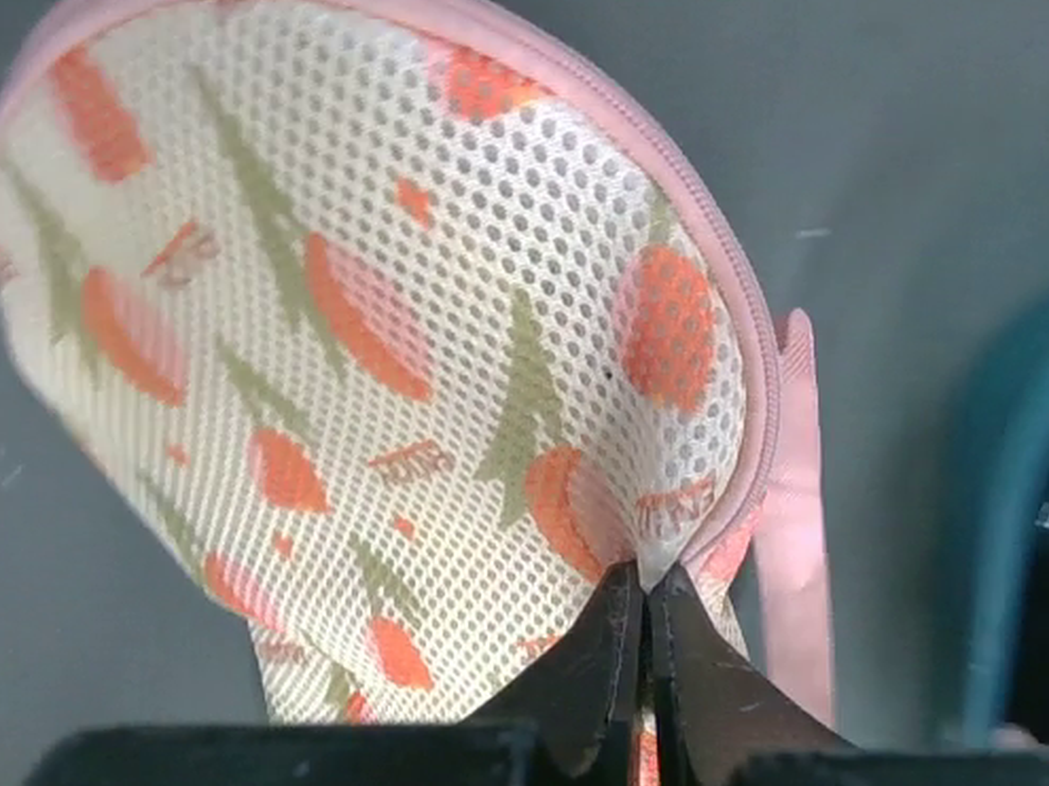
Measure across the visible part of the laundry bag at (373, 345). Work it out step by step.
Physical span: about 21.4 cm
Edge pixels: (9, 345), (812, 345)
Span in pixels = 812 - 9 = 803 px
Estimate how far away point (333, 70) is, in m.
0.148
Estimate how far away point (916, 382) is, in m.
0.274
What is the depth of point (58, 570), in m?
0.229
